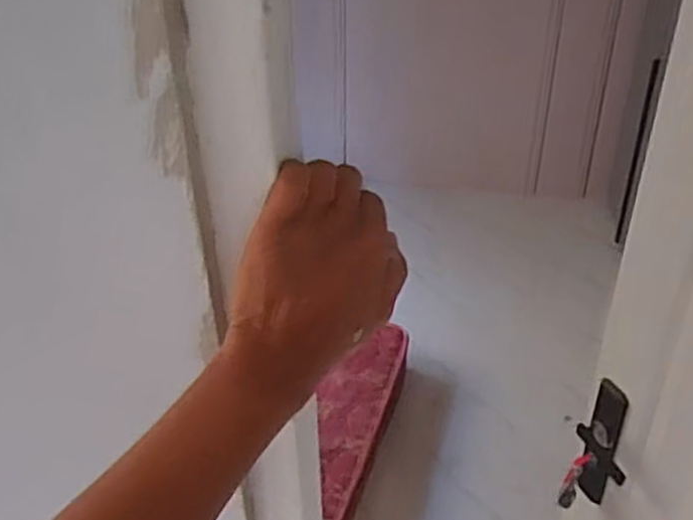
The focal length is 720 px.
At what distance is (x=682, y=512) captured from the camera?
1.149 metres

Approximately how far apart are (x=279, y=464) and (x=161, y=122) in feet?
0.799

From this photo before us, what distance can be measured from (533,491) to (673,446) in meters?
1.280

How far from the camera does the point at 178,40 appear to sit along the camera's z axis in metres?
0.334

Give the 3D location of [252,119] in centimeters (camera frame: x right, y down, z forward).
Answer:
(-4.6, -6.9, 35.4)

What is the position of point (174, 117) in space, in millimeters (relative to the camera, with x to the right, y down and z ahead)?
(-84, -69, 349)

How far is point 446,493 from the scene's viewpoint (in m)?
2.380

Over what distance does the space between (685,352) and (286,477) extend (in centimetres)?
79.2

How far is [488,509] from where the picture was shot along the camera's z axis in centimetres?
230.9

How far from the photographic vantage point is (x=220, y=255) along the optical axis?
1.293ft

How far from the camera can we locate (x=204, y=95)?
35.2cm

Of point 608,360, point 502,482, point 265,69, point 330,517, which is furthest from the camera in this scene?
point 502,482

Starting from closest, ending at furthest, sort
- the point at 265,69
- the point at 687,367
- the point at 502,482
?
1. the point at 265,69
2. the point at 687,367
3. the point at 502,482

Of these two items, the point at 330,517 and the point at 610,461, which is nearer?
the point at 610,461

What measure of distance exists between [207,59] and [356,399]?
7.231ft

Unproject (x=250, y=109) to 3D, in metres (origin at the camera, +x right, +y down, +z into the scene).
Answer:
(-0.047, -0.074, 0.352)

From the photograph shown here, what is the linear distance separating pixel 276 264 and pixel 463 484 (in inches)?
86.93

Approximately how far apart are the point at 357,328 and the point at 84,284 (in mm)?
805

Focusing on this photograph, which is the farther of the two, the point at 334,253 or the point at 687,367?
the point at 687,367

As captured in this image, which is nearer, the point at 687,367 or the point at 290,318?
the point at 290,318

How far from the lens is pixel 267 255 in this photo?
0.373 metres

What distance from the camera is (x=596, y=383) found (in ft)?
4.154

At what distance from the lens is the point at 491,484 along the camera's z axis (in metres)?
2.401
